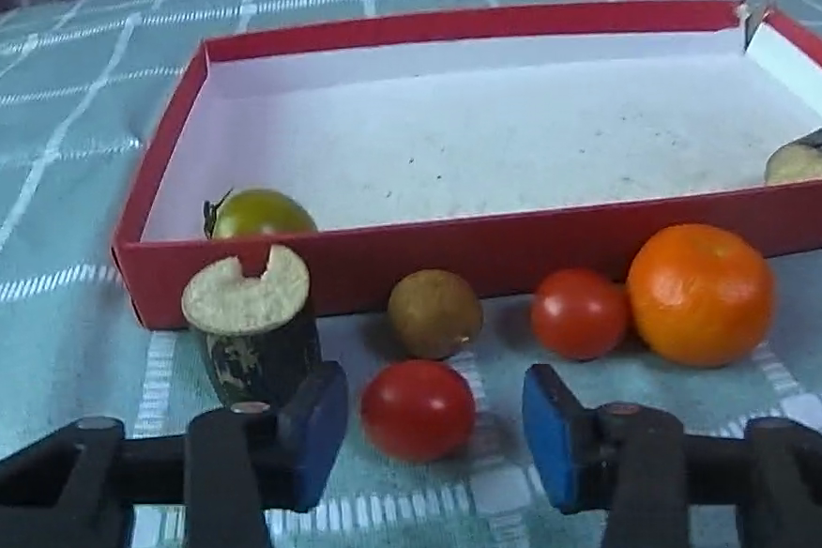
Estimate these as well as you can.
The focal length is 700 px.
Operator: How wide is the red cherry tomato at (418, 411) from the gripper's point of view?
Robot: The red cherry tomato at (418, 411): about 0.03 metres.
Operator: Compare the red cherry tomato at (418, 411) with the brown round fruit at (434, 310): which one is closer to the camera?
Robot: The red cherry tomato, by the look of it.
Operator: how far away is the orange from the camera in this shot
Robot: It's about 0.18 metres away.
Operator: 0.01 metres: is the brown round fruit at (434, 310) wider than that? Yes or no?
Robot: yes
